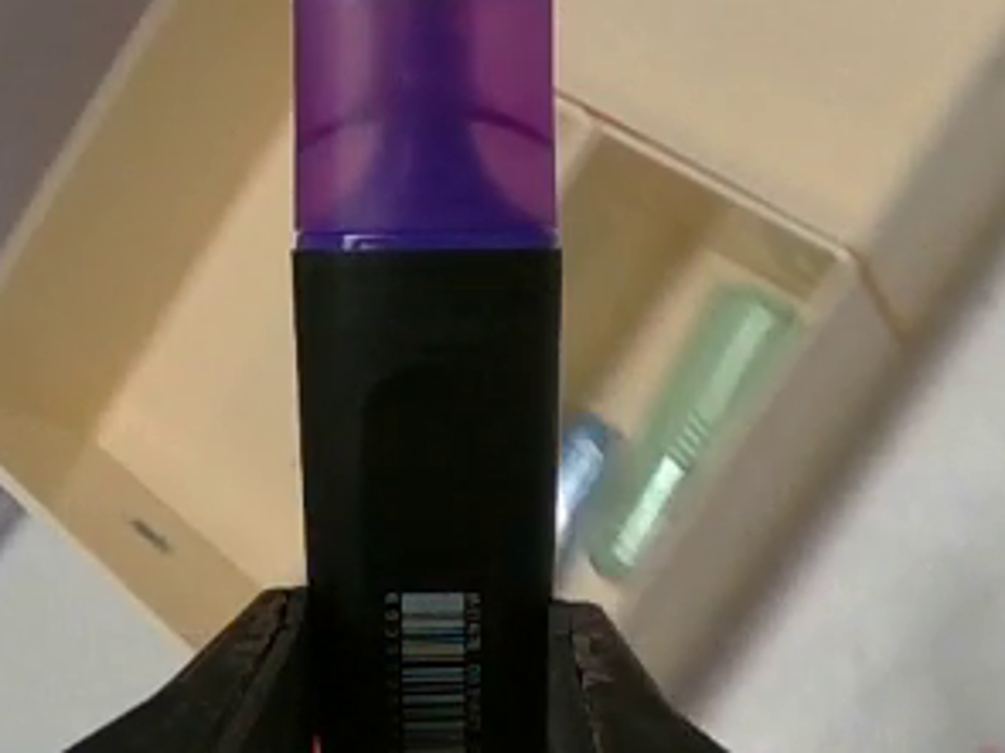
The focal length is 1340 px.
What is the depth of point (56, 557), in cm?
46.0
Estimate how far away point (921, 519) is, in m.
0.334
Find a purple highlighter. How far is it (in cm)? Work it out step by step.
Pixel: (427, 202)
Opposite edges: (301, 417), (557, 417)
Apparent size = 557 - 301 = 256 px
True size ≈ 2.6 cm
Distance = focal length × true size / apparent size = 1340 × 2.6 / 256 = 13.6 cm
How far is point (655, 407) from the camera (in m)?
0.357
